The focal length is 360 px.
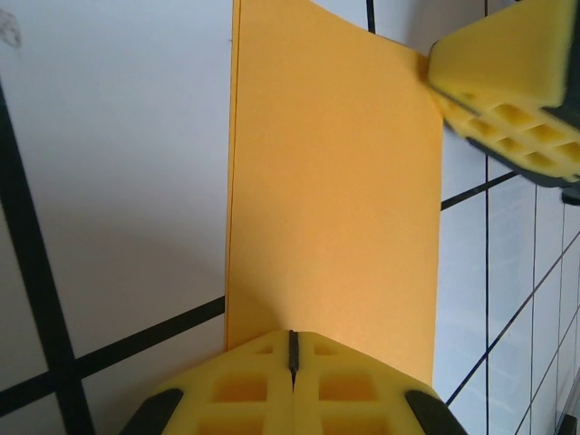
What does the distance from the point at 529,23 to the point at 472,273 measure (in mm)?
123

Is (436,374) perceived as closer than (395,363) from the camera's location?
No

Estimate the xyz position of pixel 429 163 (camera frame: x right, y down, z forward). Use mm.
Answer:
(56, -22, 143)

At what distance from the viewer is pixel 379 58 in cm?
11.5

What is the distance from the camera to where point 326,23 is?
0.098 meters

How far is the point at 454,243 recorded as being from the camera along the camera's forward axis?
16.7 centimetres

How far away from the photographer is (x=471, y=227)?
0.180 meters

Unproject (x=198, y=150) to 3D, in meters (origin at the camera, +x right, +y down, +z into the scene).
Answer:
(-0.019, -0.014, 0.075)

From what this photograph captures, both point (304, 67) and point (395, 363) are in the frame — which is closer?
point (304, 67)

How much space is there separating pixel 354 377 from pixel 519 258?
226mm

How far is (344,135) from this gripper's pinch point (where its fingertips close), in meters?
0.063

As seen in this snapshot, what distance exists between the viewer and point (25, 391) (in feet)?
0.189

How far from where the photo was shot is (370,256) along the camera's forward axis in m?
0.120

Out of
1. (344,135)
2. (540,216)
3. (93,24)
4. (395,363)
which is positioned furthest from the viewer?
(540,216)

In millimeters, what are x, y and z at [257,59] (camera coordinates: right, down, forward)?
(-7, -37, 83)

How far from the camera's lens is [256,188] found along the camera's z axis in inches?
3.40

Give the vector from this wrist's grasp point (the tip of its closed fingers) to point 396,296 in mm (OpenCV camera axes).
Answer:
(39, -5, 41)

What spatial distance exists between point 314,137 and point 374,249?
0.046 meters

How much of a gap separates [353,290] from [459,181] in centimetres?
8.8

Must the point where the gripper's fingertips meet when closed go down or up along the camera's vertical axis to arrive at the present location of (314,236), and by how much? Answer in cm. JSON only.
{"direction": "up", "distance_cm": 2.9}

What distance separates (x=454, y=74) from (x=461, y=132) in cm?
3.3

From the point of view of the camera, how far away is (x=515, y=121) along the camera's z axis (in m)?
0.114

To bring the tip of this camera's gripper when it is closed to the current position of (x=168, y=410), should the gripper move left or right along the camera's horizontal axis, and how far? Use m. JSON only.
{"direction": "left", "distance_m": 0.021}

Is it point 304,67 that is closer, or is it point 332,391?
point 332,391

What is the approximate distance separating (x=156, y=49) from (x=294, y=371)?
0.068 metres

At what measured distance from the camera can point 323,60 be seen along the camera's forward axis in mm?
99

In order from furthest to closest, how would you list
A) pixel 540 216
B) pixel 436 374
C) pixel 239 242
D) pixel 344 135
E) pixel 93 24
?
pixel 540 216
pixel 436 374
pixel 344 135
pixel 239 242
pixel 93 24
